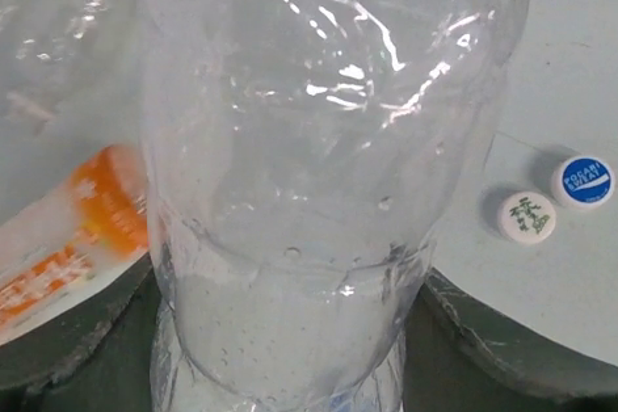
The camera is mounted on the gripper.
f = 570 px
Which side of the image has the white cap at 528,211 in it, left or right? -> right
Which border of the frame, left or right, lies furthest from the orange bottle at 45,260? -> right
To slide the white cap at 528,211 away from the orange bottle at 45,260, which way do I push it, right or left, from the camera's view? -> right
